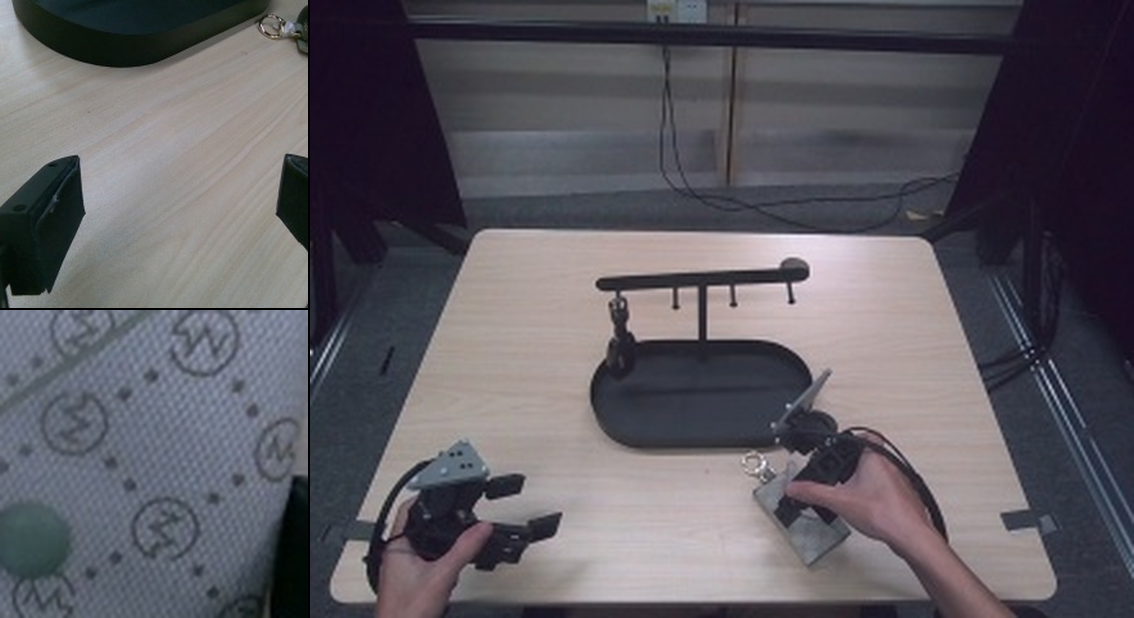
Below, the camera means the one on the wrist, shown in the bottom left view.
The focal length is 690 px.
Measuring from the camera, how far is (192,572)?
9.3 cm

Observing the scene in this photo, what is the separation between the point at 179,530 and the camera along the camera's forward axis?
0.092m

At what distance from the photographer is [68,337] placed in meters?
0.090

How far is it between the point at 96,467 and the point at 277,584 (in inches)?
1.10

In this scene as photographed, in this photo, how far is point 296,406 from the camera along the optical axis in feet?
0.310

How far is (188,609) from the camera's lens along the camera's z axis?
94 mm

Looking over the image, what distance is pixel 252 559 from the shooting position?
96mm

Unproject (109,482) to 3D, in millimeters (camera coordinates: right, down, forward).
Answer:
(-6, 2, 89)

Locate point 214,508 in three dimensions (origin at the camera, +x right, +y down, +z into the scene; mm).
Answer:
(7, 6, 92)

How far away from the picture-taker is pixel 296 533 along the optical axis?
0.090 meters

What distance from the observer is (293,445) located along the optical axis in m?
0.096

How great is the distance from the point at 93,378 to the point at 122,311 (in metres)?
0.010

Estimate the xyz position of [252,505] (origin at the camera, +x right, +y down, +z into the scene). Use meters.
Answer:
(0.012, 0.005, 0.094)

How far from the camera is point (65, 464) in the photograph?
8.8 cm
